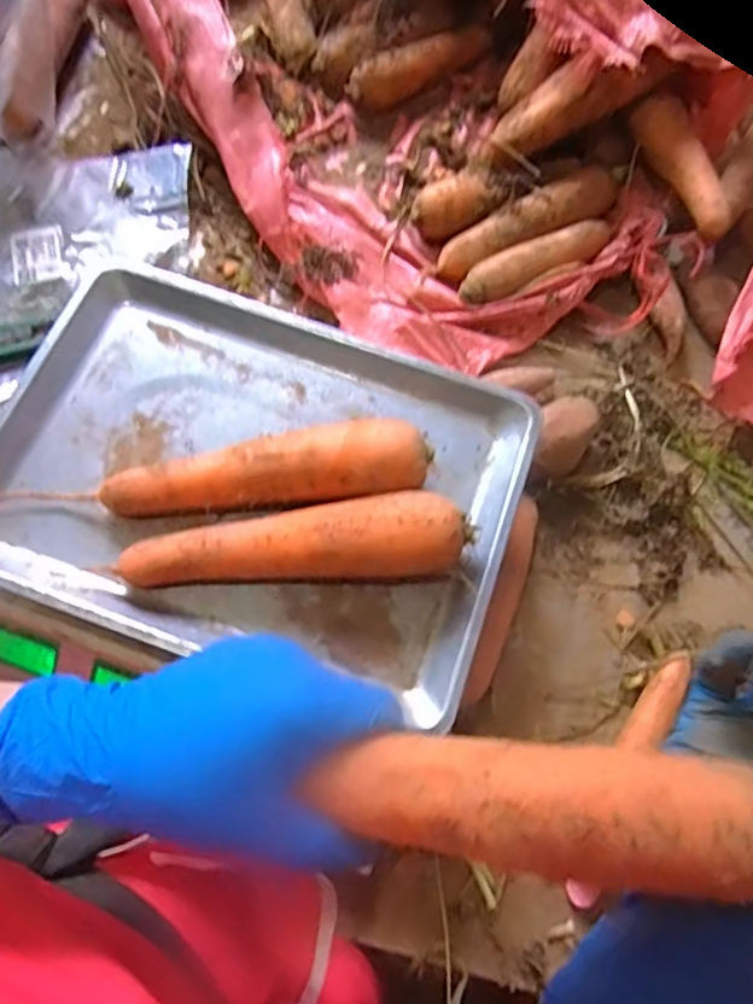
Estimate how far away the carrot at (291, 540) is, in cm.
43.1
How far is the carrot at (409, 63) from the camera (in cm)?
70.0
